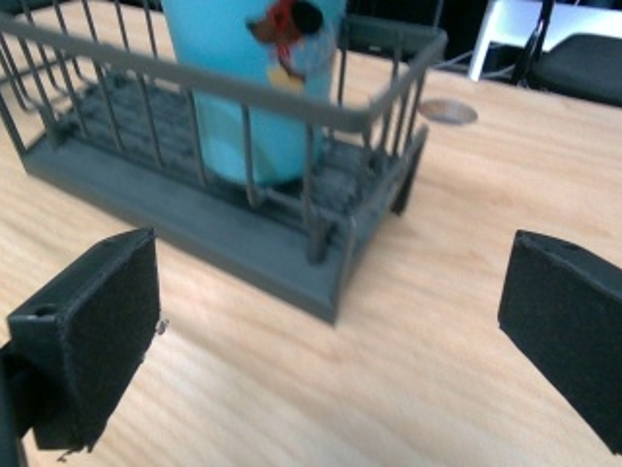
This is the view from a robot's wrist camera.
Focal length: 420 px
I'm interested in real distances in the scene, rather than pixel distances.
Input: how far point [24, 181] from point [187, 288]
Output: 15.1 centimetres
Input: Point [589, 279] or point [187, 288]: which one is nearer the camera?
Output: point [589, 279]
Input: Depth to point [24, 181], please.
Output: 26.2 centimetres
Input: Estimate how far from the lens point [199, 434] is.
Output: 15.4 centimetres
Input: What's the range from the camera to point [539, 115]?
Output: 36.3 centimetres
